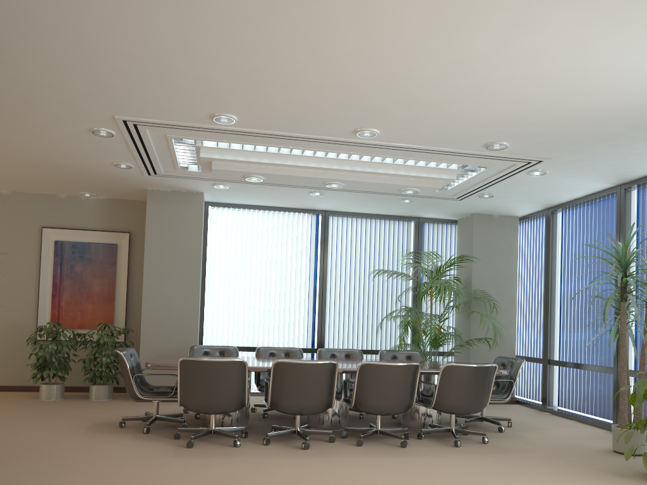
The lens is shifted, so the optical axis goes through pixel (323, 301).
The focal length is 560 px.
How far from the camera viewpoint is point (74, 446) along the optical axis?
514 cm

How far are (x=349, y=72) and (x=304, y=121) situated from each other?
110 centimetres

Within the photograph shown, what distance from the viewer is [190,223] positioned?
26.5 feet

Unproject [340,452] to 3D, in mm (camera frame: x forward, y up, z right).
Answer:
(5257, -1423, 164)

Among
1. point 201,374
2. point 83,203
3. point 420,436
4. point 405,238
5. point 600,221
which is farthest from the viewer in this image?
point 405,238

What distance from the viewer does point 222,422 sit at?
6.08 m

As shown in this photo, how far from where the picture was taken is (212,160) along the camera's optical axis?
609 cm

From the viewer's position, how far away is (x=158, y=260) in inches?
314

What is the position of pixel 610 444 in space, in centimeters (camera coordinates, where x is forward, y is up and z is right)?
(604, -155, 311)

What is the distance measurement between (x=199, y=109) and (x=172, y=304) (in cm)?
373

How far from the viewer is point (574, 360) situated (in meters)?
7.86

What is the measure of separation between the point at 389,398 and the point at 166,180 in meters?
4.27

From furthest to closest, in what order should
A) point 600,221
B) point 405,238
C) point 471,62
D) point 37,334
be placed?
point 405,238, point 37,334, point 600,221, point 471,62

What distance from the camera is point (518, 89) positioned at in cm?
422

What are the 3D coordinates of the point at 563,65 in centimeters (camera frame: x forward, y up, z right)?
(381, 162, 164)

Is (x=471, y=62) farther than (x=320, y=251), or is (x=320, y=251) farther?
(x=320, y=251)

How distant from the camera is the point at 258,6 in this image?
3.22 m

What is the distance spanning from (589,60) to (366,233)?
18.8ft

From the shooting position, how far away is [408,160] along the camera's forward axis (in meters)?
6.34

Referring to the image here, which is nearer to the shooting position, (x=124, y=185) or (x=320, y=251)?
(x=124, y=185)

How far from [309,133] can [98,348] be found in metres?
4.74

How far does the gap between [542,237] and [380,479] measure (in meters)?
5.80
